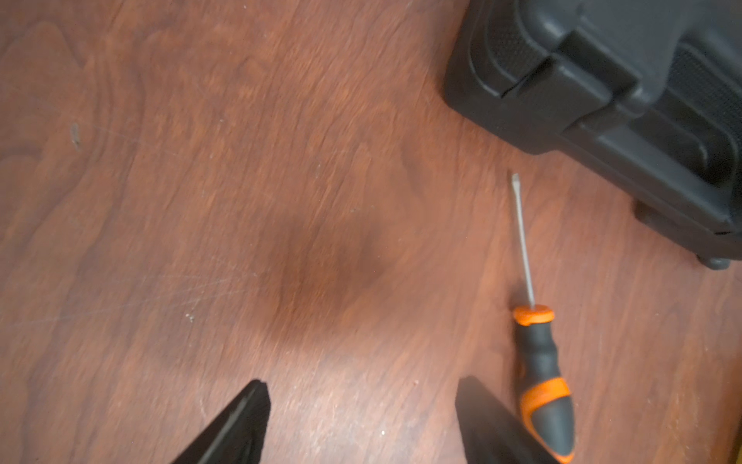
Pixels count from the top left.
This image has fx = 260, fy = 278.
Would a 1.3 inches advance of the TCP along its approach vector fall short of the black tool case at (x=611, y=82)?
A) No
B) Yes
B
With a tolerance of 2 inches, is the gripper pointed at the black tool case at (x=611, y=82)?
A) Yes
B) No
B
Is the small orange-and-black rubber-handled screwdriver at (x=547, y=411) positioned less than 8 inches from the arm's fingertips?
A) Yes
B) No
A
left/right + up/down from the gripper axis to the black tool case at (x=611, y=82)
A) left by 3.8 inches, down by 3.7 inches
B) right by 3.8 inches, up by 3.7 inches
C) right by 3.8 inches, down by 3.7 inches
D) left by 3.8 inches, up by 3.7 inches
B
